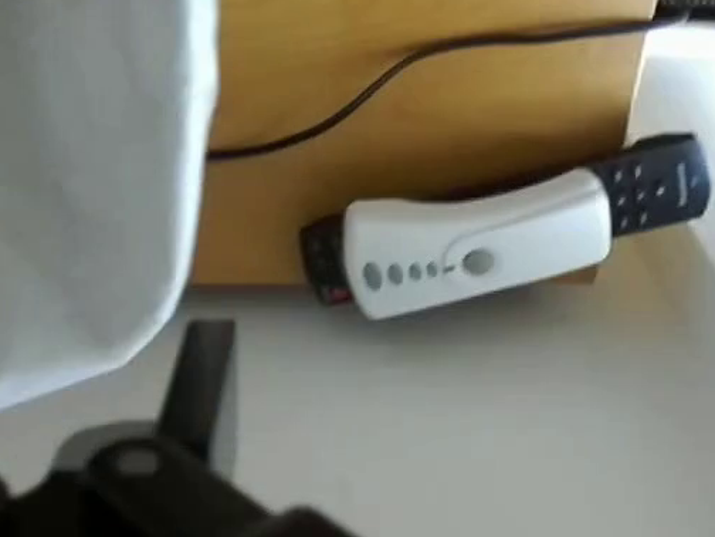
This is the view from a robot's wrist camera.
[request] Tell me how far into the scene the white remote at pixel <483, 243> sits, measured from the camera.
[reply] Approximately 51.4 centimetres.
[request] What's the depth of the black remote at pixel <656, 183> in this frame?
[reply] 54.0 centimetres.
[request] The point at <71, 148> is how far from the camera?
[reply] Its depth is about 25.4 centimetres.
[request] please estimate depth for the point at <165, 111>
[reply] Looks like 19.7 centimetres.
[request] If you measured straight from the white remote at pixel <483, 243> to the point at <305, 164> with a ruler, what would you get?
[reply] I'd say 10.1 centimetres.
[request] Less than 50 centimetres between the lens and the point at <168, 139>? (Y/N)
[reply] Y
